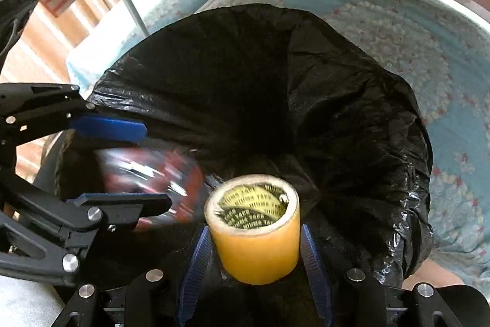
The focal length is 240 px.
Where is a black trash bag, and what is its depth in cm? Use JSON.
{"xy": [252, 89], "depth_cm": 17.0}
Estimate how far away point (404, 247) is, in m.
0.081
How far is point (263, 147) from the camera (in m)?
0.225
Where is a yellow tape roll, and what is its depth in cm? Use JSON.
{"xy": [261, 234], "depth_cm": 9.4}
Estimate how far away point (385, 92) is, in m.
0.096
